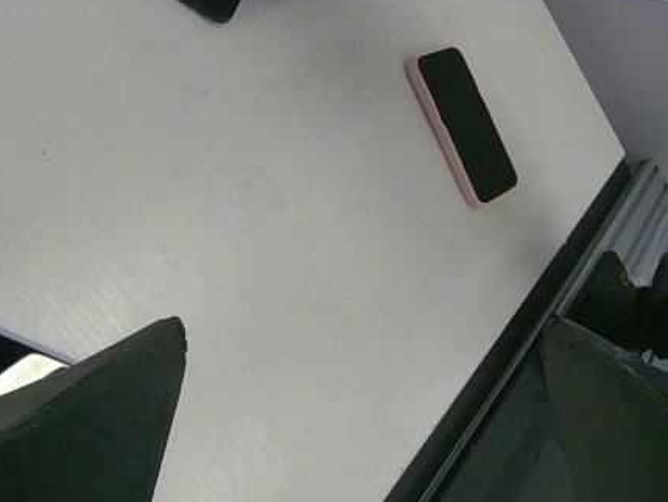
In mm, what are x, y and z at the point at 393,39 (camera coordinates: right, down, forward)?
(53, -189, 547)

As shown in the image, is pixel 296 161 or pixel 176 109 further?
pixel 296 161

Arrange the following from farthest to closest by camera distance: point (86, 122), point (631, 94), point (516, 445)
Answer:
point (631, 94)
point (516, 445)
point (86, 122)

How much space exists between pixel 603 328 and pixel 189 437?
0.409 meters

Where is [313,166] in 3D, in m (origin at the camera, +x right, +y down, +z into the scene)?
(-0.015, -0.063, 0.462)

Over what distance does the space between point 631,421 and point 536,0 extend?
0.723 metres

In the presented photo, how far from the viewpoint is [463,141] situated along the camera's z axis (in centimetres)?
55.4

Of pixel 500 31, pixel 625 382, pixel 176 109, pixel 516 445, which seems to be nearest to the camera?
pixel 625 382

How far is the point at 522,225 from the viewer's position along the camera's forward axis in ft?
1.961

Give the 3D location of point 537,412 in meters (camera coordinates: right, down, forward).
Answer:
(0.185, 0.146, 0.540)

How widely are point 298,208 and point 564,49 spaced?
0.468 m

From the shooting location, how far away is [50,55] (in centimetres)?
36.7

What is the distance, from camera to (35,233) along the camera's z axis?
33.9 centimetres

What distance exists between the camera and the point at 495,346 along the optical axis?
53.7cm

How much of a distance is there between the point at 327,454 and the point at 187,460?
9.8 cm

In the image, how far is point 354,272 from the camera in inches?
18.13

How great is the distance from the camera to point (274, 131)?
0.448 meters

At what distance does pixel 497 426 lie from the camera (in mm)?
507

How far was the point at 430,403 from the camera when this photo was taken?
1.556ft

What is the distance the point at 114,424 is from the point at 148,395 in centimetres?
1.6

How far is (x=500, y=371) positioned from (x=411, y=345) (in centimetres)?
11.0

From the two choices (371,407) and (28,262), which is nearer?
(28,262)
